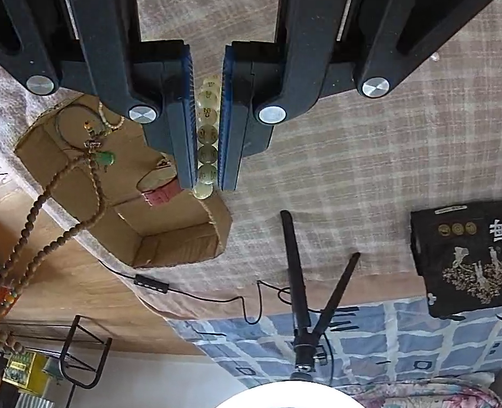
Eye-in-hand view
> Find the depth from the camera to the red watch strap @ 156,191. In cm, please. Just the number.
35.6
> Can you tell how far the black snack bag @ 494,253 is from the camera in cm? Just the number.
32.8
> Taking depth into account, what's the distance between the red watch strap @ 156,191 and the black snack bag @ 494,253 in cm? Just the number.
41.0
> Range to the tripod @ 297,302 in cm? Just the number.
40.1
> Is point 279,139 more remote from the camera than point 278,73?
Yes
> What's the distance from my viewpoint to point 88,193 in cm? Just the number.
42.1
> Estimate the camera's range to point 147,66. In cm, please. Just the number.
7.3
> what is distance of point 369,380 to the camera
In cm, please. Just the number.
94.0
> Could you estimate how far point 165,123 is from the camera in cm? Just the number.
9.0
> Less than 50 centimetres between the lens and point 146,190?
Yes
